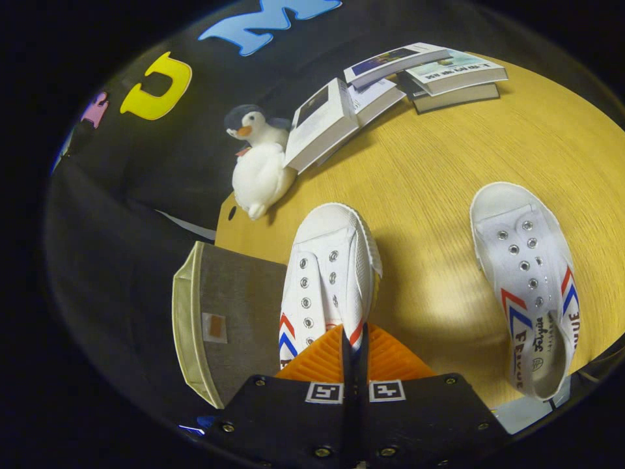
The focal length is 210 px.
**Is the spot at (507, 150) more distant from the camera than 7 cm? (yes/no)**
Yes.

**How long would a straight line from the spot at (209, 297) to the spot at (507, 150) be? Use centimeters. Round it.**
42 cm.

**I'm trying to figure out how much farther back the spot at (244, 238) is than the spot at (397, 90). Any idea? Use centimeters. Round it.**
32 cm.

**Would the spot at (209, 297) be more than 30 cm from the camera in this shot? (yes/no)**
No.

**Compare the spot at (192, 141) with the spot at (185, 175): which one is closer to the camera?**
The spot at (192, 141).

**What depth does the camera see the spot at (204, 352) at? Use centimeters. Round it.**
18 cm.

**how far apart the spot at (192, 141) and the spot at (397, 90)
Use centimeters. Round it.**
74 cm.

